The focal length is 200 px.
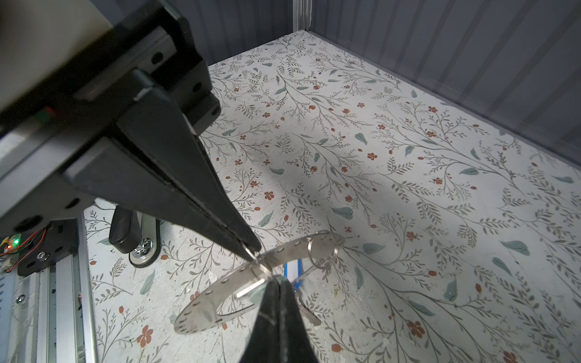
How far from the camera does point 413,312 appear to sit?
0.240 meters

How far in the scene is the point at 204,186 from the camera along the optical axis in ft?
0.289

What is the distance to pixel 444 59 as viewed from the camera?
0.451 m

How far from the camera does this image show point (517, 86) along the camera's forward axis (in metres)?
0.377

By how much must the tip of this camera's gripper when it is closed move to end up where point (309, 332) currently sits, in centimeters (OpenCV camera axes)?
(3.6, 11.9, 14.1)

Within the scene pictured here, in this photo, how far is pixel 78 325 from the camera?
257mm

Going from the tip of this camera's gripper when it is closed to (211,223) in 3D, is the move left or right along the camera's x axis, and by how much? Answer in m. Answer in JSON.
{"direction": "left", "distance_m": 0.029}

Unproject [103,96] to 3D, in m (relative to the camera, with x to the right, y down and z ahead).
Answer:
(-0.064, -0.027, 0.074)

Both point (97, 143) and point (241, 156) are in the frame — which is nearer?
point (97, 143)

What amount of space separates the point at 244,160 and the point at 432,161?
0.340 m

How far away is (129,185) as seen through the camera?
0.252 feet

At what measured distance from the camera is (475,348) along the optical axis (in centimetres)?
21.9

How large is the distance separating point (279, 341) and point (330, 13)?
2.606 ft

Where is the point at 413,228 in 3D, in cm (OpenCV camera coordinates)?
(19.4, 7.1, 29.5)

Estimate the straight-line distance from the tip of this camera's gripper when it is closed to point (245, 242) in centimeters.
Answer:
2.6

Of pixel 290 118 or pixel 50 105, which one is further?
pixel 290 118

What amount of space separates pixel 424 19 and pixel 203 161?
1.947 feet

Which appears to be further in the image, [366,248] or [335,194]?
[335,194]

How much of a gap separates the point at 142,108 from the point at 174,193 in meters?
0.032

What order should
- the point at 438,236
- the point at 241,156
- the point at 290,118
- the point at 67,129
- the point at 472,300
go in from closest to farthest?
the point at 67,129 < the point at 472,300 < the point at 438,236 < the point at 241,156 < the point at 290,118

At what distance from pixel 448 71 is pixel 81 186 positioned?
0.628m

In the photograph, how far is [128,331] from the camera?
0.247 metres

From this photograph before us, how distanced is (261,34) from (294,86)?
302 mm

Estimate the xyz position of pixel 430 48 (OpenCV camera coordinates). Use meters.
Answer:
(0.342, -0.272, 0.462)

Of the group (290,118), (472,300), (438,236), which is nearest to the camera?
(472,300)

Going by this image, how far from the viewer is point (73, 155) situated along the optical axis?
0.231ft

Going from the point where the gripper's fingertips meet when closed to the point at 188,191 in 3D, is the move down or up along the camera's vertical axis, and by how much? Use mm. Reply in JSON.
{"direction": "up", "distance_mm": 45}
